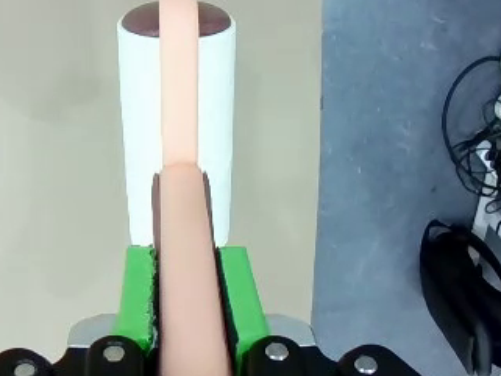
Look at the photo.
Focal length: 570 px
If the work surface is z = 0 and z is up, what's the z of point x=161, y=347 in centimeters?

Its height is 20.9 centimeters.

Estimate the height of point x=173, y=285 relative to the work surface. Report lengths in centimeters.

It's 19.1 centimeters up.

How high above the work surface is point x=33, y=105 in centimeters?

Its height is 0.0 centimeters.

